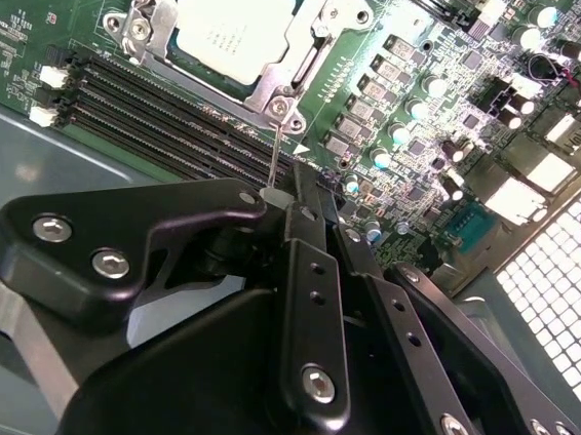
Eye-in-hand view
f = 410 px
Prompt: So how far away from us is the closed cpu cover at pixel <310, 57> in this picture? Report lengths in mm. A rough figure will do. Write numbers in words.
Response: one hundred seventy-nine millimetres

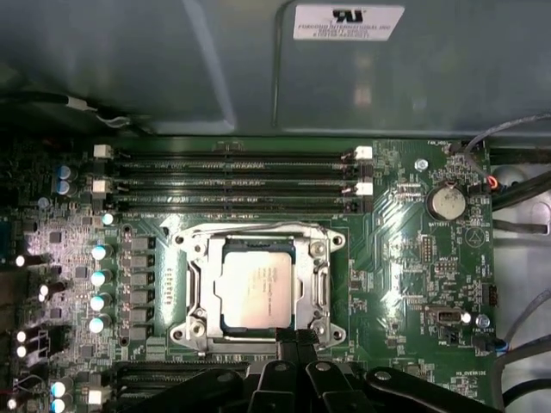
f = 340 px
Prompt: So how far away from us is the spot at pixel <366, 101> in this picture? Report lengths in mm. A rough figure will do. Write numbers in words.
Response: one hundred fifty-eight millimetres

